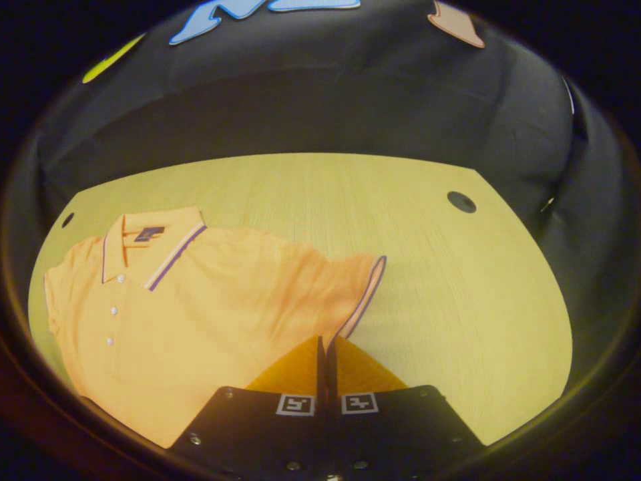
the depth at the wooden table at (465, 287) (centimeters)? 18cm
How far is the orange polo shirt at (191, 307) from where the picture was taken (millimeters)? 157mm
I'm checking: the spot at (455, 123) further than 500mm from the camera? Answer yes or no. No
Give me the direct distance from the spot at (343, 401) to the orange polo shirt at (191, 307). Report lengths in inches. 6in
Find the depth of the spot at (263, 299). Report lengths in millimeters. 166mm
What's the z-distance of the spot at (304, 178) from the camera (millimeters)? 324mm
